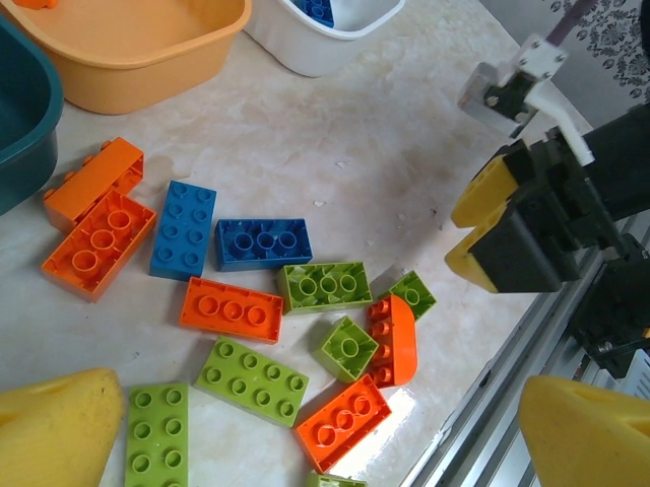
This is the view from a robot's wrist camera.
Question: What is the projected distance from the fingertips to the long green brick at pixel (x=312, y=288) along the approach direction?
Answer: 17.0 cm

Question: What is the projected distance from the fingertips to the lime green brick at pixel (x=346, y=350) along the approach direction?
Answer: 15.0 cm

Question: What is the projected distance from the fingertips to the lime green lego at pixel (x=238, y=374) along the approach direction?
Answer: 11.0 cm

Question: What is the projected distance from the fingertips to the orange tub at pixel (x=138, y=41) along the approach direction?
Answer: 29.9 cm

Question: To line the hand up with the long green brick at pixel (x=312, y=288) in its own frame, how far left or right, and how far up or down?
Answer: 0.6 cm left; 7.7 cm down

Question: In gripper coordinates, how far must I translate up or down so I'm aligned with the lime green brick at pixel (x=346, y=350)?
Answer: 11.6 cm down

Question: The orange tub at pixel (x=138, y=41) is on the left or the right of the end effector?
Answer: left

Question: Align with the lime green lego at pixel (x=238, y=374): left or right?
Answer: left

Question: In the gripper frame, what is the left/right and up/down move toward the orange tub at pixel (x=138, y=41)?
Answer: 15.2 cm left; 8.2 cm up

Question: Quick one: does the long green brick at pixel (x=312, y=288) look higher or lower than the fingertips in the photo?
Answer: higher

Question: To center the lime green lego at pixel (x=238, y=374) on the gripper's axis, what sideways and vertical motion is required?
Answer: 4.9 cm left; 10.1 cm down

